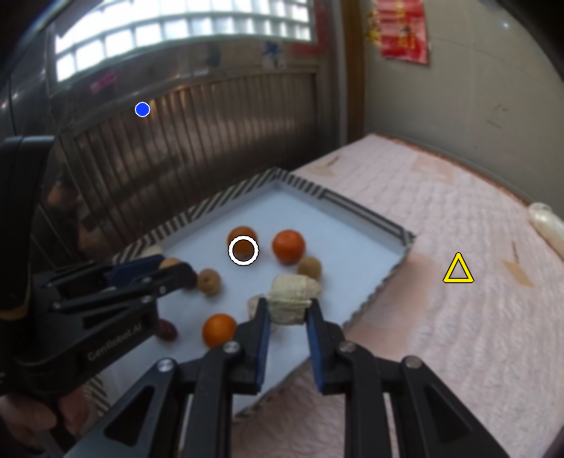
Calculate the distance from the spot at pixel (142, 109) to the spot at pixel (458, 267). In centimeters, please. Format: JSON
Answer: {"answer_cm": 50.9}
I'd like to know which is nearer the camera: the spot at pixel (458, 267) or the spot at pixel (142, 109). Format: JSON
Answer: {"answer": "spot at pixel (458, 267)"}
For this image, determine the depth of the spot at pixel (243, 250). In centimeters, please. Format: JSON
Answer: {"answer_cm": 22.0}
